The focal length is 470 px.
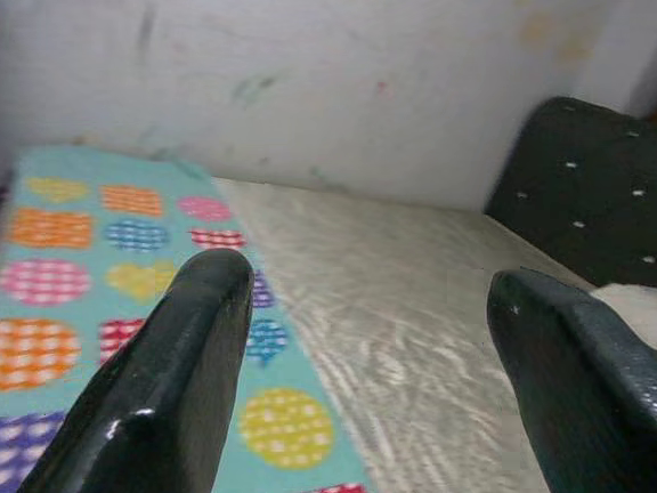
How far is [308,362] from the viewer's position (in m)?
0.760

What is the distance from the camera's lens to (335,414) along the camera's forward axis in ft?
2.207

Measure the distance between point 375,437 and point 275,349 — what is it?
0.702 ft

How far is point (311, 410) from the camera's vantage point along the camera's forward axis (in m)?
0.668

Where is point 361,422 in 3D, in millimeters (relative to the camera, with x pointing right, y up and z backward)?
(48, -260, -676)

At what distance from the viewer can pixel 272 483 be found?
1.791 ft

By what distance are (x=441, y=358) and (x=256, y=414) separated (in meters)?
0.407

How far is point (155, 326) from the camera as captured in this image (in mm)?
70

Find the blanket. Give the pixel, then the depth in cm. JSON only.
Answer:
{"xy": [65, 287], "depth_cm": 74.2}

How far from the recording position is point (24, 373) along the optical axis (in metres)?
0.577

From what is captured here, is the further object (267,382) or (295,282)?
(295,282)

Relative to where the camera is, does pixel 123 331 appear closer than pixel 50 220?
Yes

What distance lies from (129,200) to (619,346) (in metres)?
1.116

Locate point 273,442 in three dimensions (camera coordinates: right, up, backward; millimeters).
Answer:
(-72, -254, -598)

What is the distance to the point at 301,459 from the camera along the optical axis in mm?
587

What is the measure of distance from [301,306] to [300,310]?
0.047 ft

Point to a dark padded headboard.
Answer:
[594,195]

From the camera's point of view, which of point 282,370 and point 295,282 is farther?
point 295,282

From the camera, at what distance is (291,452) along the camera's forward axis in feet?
1.939
